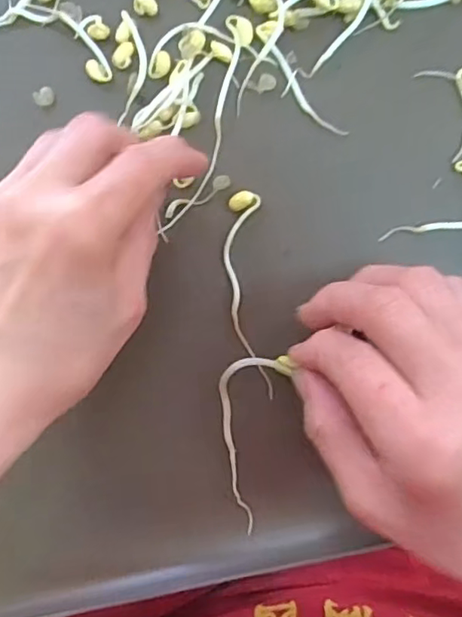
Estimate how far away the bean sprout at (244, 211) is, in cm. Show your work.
Edges: (258, 194), (271, 399)
Real span ≈ 9.6 cm
Span in pixels = √((271 - 258)² + (399 - 194)²) = 205 px
Focal length ≈ 590 px
Distance = focal length · real span / span in pixels = 590 · 9.6 / 205 = 27.6 cm
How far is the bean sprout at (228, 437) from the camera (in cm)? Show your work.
Edges: (291, 363), (247, 535)
Real span ≈ 8.2 cm
Span in pixels = √((291 - 247)² + (535 - 363)²) = 178 px
Distance = focal length · real span / span in pixels = 590 · 8.2 / 178 = 27.2 cm
